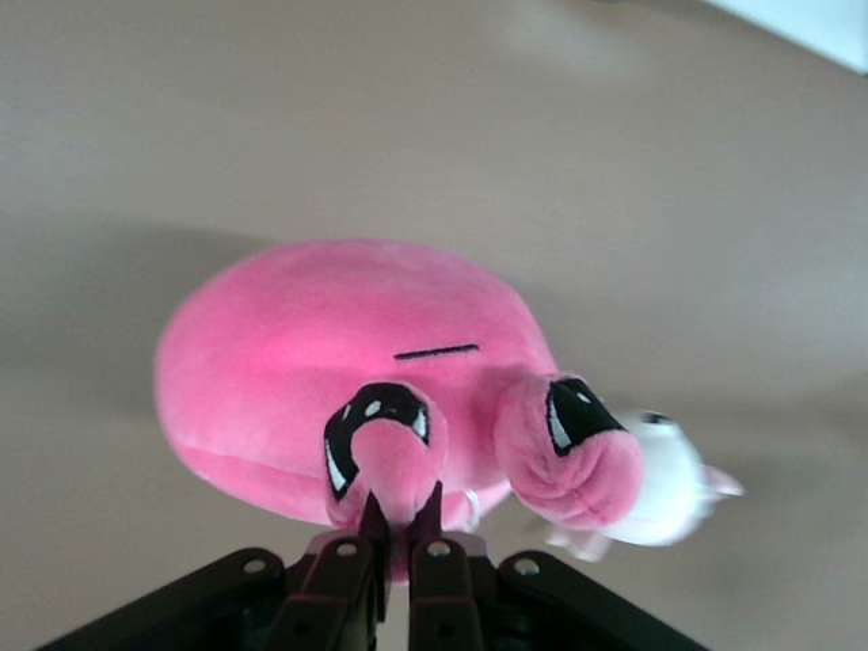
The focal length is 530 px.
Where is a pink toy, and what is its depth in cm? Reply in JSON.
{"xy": [341, 353], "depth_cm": 20.2}
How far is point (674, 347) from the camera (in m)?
0.594
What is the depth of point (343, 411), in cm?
16.7
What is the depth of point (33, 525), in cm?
41.7
